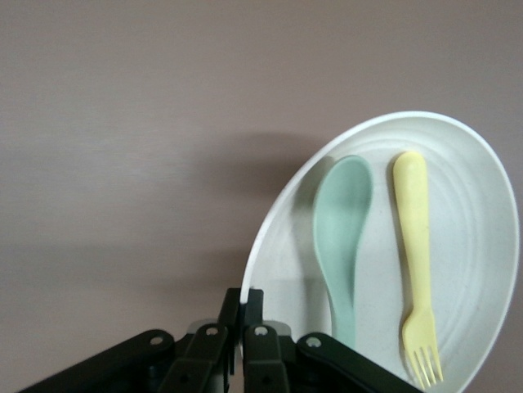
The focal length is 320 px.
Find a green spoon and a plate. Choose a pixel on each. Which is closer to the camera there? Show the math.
Green spoon: at (344, 196), depth ≈ 17.0 cm
Plate: at (475, 228), depth ≈ 21.4 cm
Comparison: 17.0 < 21.4
Answer: green spoon
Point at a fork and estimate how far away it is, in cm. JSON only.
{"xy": [409, 171], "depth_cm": 18.8}
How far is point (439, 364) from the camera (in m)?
0.209
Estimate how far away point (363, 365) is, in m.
0.100
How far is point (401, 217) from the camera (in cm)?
19.9
